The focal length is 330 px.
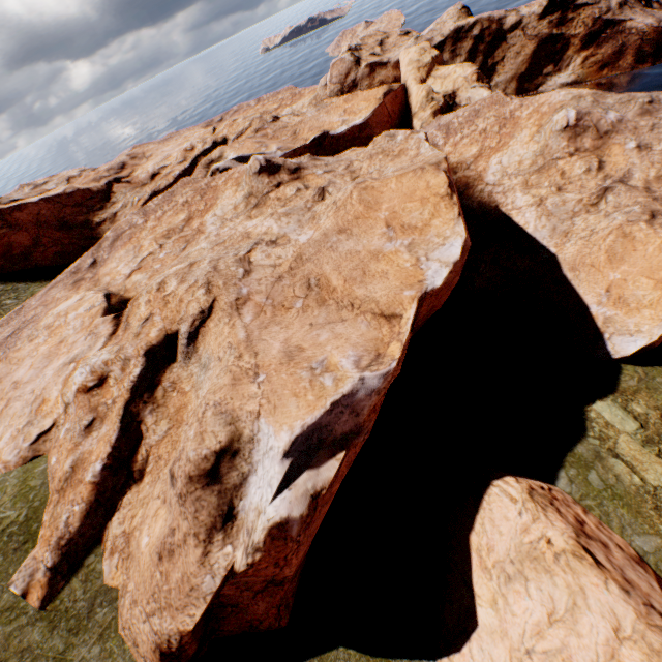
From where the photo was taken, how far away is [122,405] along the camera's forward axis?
17.3 meters

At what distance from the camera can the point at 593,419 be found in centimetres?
1761

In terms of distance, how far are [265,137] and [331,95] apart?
21.9 metres

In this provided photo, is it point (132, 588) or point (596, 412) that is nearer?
point (132, 588)

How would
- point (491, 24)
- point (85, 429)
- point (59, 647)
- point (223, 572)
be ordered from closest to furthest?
point (223, 572) < point (59, 647) < point (85, 429) < point (491, 24)

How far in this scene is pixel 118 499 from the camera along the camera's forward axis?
15.9 metres

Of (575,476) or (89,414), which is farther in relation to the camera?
(89,414)

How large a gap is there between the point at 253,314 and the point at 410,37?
7385cm

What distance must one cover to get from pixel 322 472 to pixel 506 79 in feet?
208

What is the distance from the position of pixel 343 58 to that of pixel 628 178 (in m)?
51.5

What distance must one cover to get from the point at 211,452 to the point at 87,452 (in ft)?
28.3

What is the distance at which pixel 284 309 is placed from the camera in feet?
62.6

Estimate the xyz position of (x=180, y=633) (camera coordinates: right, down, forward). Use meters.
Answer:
(-5.26, 10.58, 11.57)

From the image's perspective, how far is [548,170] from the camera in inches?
1107

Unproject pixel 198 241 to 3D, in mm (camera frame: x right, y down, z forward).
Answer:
(-12028, -8097, 29953)

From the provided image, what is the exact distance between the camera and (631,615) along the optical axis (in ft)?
33.7

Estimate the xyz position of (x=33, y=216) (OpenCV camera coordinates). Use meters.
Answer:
(-35.32, -13.58, 39.31)

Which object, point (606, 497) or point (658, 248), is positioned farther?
point (658, 248)

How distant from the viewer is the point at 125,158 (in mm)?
55344

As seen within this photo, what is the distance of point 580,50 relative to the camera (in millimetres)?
45344

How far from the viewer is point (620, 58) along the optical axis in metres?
44.2

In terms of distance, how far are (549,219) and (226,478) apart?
92.5 ft

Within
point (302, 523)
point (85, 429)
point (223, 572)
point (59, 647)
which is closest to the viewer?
point (302, 523)
